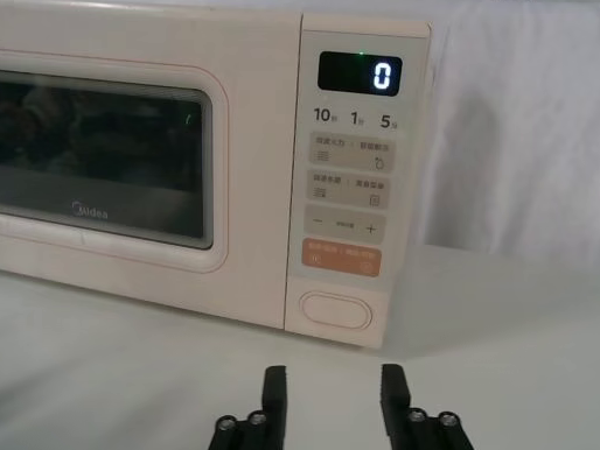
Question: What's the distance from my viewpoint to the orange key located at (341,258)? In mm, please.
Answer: ~340 millimeters

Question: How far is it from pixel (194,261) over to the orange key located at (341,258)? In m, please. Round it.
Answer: ~0.12 meters

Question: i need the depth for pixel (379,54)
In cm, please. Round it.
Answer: ~28 centimeters

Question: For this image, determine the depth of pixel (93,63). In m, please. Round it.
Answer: ~0.34 meters

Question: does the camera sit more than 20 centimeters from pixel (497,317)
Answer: yes

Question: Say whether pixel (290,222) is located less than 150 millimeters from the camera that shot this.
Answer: no

